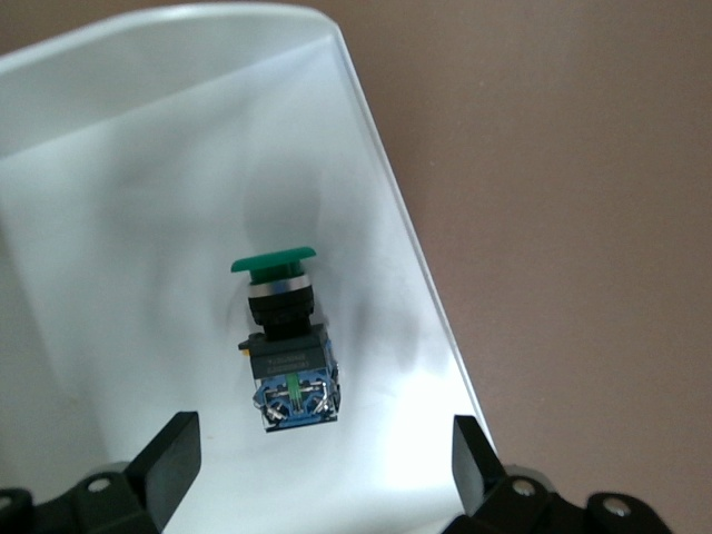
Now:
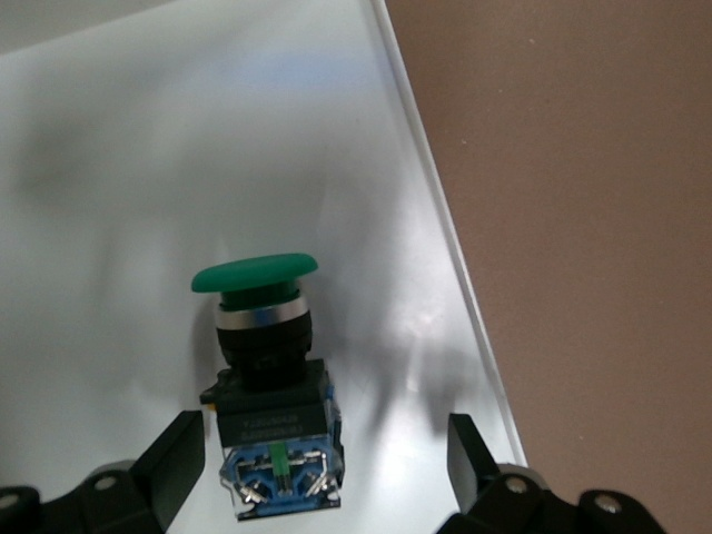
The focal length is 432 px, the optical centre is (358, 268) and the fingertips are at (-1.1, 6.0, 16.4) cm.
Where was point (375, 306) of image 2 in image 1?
[360, 284]
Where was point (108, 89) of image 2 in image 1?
[166, 142]
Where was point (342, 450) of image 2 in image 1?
[338, 385]
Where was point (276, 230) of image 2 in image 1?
[286, 232]
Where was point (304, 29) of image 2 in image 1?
[301, 94]
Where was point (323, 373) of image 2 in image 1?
[322, 329]
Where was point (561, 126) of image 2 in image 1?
[508, 148]
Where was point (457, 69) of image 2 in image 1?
[424, 108]
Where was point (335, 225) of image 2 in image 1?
[328, 227]
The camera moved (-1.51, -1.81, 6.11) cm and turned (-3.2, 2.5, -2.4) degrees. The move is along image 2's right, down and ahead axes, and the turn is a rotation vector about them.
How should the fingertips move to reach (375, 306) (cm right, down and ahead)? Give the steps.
In image 1: (360, 284)
Lens distortion: small
Corrected for the turn = (360, 284) rotated by (3.2, -2.5, 2.4) degrees = (341, 260)
Disparity in y = 260 - 306 = -46 px
Pixels from centre = 260 - 268 = -8 px
Depth = (focal length · move down - pixels from centre · move ahead) / disparity = (432 · (-1.81) - (-8) · 6.11) / (-46) = (-781.92 - (-48.88)) / (-46) = -733.04 / (-46) = 15.9 cm
Right of the camera = (x - centre x) · depth / focal length = (375 - 358) · 15.9 / 432 = 0.6 cm
Down from the camera = (y - centre y) · depth / focal length = (306 - 268) · 15.9 / 432 = 1.4 cm
Offset = (right, down, depth) - fingertips = (0.6, 1.4, 15.9) - (-1.1, 6.0, 16.4) = (1.7, -4.6, -0.5) cm
Between the fingers? no
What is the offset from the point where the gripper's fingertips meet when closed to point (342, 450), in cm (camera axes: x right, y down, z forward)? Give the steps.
In image 1: (338, 385)
Lens distortion: small
Corrected for the turn = (338, 385) rotated by (3.2, -2.5, 2.4) degrees = (315, 358)
Disparity in y = 358 - 450 = -92 px
Pixels from centre = 358 - 268 = 90 px
Depth = (focal length · move down - pixels from centre · move ahead) / disparity = (432 · (-1.81) - 90 · 6.11) / (-92) = (-781.92 - 549.9) / (-92) = -1331.82 / (-92) = 14.5 cm
Right of the camera = (x - centre x) · depth / focal length = (342 - 358) · 14.5 / 432 = -0.5 cm
Down from the camera = (y - centre y) · depth / focal length = (450 - 268) · 14.5 / 432 = 6.1 cm
Offset = (right, down, depth) - fingertips = (-0.5, 6.1, 14.5) - (-1.1, 6.0, 16.4) = (0.6, 0.1, -1.9) cm
Between the fingers? yes
